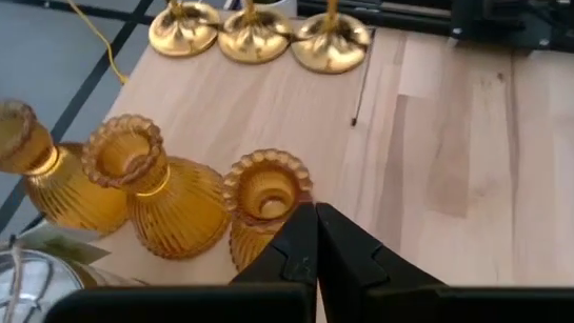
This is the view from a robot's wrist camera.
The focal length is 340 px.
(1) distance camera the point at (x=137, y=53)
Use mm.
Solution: The point at (x=137, y=53) sits about 1657mm away.
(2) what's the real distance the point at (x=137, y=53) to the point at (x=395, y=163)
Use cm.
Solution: ~161.1cm
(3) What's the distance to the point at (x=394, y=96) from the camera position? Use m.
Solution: That's 0.450m.
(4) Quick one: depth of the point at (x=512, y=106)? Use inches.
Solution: Close to 17.0in.
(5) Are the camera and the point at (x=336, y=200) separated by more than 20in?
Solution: no
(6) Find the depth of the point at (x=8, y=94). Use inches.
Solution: It's about 62.8in away.
